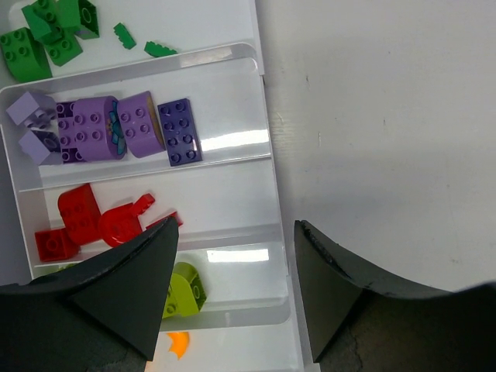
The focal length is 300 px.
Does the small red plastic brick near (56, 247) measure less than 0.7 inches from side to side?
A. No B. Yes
A
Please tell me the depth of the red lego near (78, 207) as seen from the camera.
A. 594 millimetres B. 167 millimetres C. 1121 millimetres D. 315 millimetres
D
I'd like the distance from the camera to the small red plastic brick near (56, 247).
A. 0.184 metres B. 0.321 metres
B
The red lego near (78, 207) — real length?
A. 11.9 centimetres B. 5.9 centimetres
B
